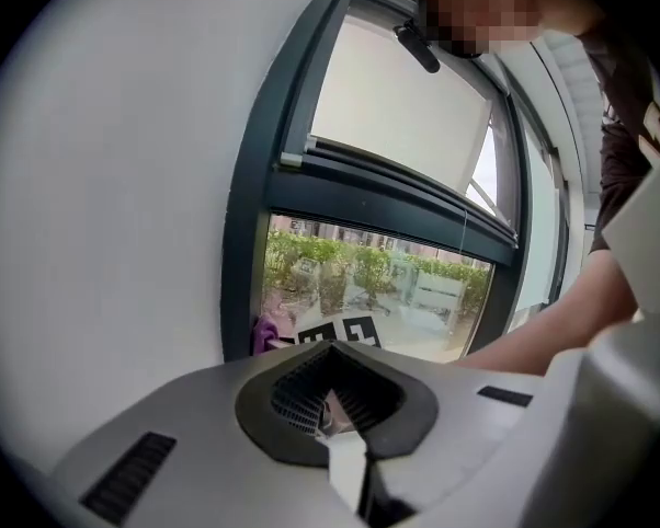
1. Find the distance between the spot at pixel <480, 287> and the camera.
53.1 centimetres
2. Find the distance between the spot at pixel <419, 218> and the camera.
29.9 centimetres
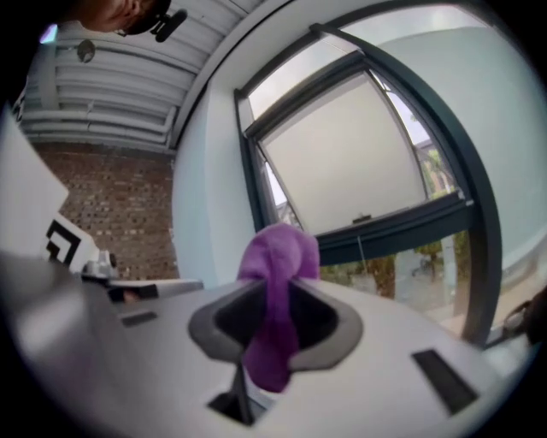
3. Find the distance between the spot at pixel <268, 250> and the camera.
11.2 centimetres
4. Find the distance between the spot at pixel <280, 263> and the camera.
10.9 centimetres
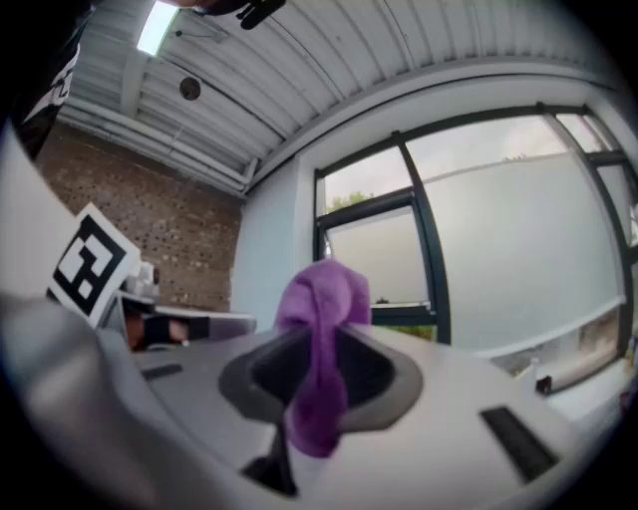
5. Find the distance between the spot at pixel <375, 295> and the camera.
118.6 centimetres
6. Find the distance between the spot at pixel <366, 358> and the camera.
7.3 centimetres
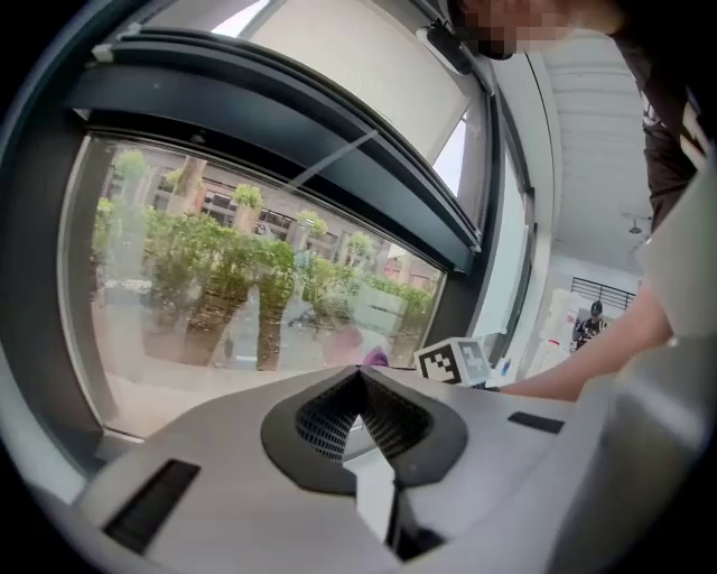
7. Find the distance between the spot at pixel <376, 136> and the camera.
16.9 centimetres
8. Find the distance between the spot at pixel <494, 348> and the camera.
162.1 centimetres
